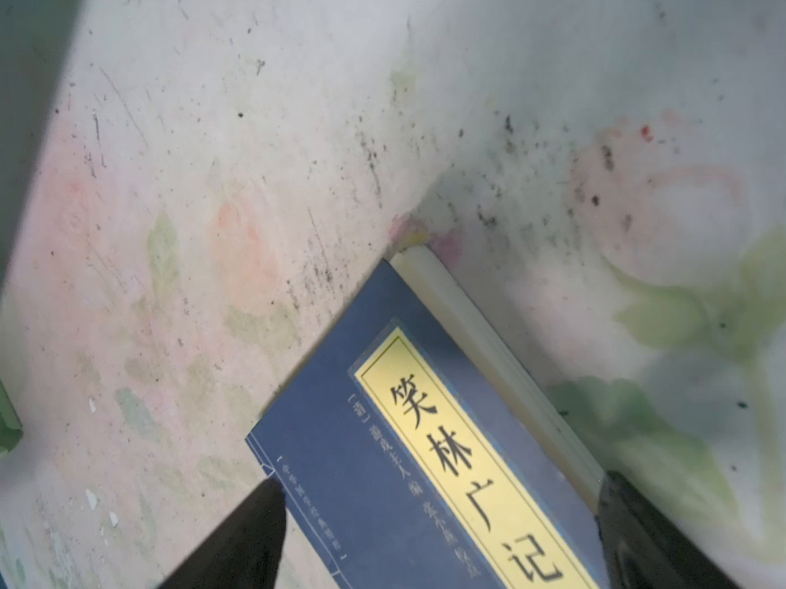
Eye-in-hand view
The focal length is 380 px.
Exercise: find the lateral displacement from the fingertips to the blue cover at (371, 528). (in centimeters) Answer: Left 2.1 centimeters.
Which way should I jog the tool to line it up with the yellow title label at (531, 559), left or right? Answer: Right.
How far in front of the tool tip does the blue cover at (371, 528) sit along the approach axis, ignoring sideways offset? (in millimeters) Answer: Approx. 21 millimeters.
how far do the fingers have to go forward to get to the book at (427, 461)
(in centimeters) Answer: Approx. 1.7 centimeters.
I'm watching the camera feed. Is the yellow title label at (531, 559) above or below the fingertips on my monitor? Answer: Below.
